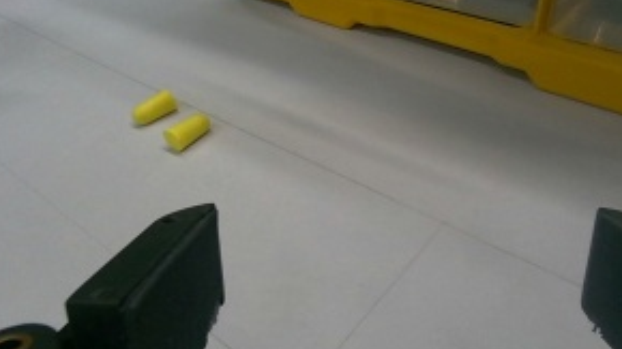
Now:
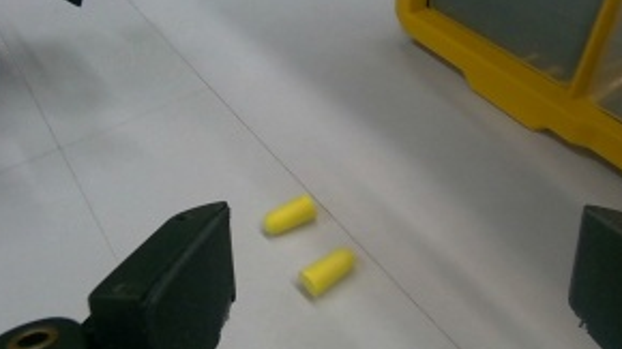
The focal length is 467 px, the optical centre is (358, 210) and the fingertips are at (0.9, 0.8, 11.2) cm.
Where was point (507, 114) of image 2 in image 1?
[327, 23]
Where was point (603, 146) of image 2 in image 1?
[393, 20]
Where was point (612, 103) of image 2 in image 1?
out of view
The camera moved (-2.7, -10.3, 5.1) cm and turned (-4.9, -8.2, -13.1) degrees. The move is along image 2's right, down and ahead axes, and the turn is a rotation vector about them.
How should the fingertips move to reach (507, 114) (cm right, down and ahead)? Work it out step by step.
Same point in image 1: (327, 23)
Lens distortion: small
Corrected for the turn = (327, 23) rotated by (4.9, 8.2, 13.1) degrees = (444, -21)
Parallax in y = -21 - 114 = -135 px
Pixels from centre = -21 - 210 = -231 px
Depth = (focal length * move down - pixels from centre * move ahead) / parallax = (467 * (-10.3) - (-231) * 5.1) / (-135) = (-4810.1 - (-1178.1)) / (-135) = -3632 / (-135) = 26.9 cm
Right of the camera = (x - centre x) * depth / focal length = (507 - 358) * 26.9 / 467 = 8.6 cm
Down from the camera = (y - centre y) * depth / focal length = (114 - 210) * 26.9 / 467 = -5.5 cm
Offset = (right, down, depth) - fingertips = (8.6, -5.5, 26.9) - (0.9, 0.8, 11.2) = (7.7, -6.3, 15.7) cm
Between the fingers? no
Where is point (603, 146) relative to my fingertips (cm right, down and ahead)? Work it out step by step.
Same point in image 1: (393, 20)
Lens distortion: small
Corrected for the turn = (393, 20) rotated by (4.9, 8.2, 13.1) degrees = (514, -12)
Parallax in y = -12 - 146 = -158 px
Pixels from centre = -12 - 210 = -222 px
Depth = (focal length * move down - pixels from centre * move ahead) / parallax = (467 * (-10.3) - (-222) * 5.1) / (-158) = (-4810.1 - (-1132.2)) / (-158) = -3677.9 / (-158) = 23.3 cm
Right of the camera = (x - centre x) * depth / focal length = (603 - 358) * 23.3 / 467 = 12.2 cm
Down from the camera = (y - centre y) * depth / focal length = (146 - 210) * 23.3 / 467 = -3.2 cm
Offset = (right, down, depth) - fingertips = (12.2, -3.2, 23.3) - (0.9, 0.8, 11.2) = (11.3, -4.0, 12.1) cm
Between the fingers? no
